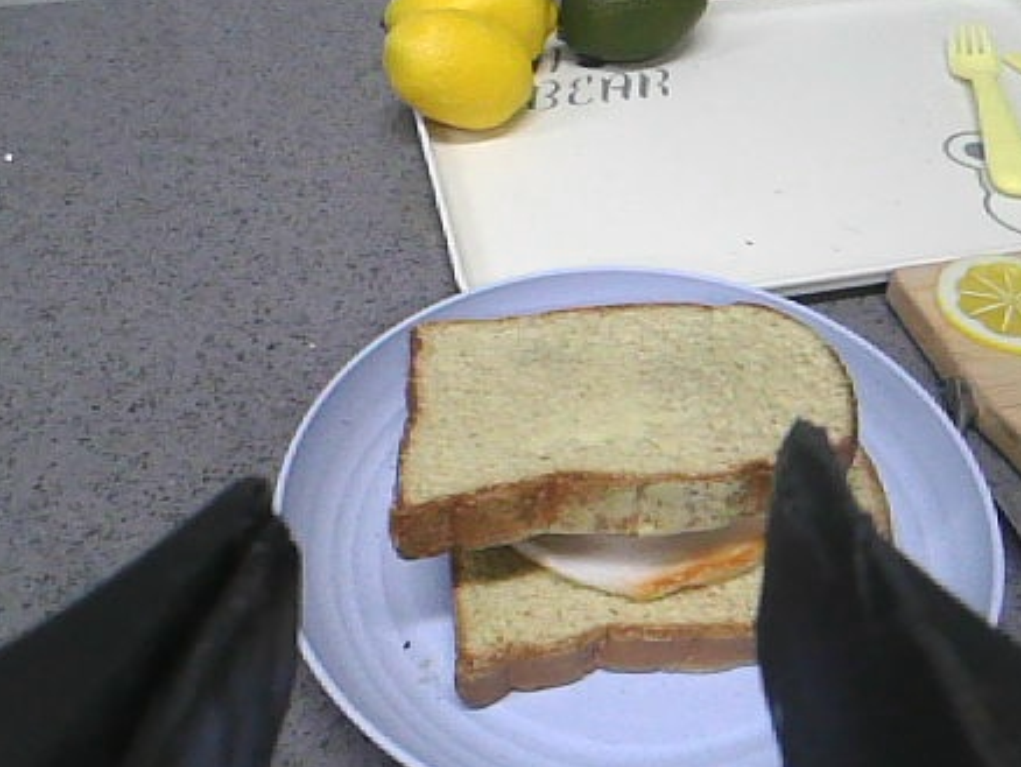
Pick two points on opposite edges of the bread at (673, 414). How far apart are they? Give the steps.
True span ≈ 13.8 cm
Endpoints: (402, 441), (854, 397)
Span in pixels = √((854 - 402)² + (441 - 397)²) = 454 px
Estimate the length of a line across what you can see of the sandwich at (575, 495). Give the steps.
True span ≈ 14.3 cm
Endpoints: (390, 523), (862, 452)
Span in pixels = √((862 - 390)² + (523 - 452)²) = 477 px
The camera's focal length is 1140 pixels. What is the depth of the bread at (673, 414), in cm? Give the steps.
Distance from the camera = focal length × true span / span in pixels = 1140 × 13.8 / 454 = 34.7 cm
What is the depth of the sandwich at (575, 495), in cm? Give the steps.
Distance from the camera = focal length × true span / span in pixels = 1140 × 14.3 / 477 = 34.2 cm
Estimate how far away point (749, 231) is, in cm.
51.4
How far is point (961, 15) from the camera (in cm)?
68.1
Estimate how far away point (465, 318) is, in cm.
42.9
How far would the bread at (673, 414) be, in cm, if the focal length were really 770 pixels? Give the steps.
Distance from the camera = focal length × true span / span in pixels = 770 × 13.8 / 454 = 23.4 cm
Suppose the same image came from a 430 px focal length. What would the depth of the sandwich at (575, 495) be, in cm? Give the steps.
Distance from the camera = focal length × true span / span in pixels = 430 × 14.3 / 477 = 12.9 cm
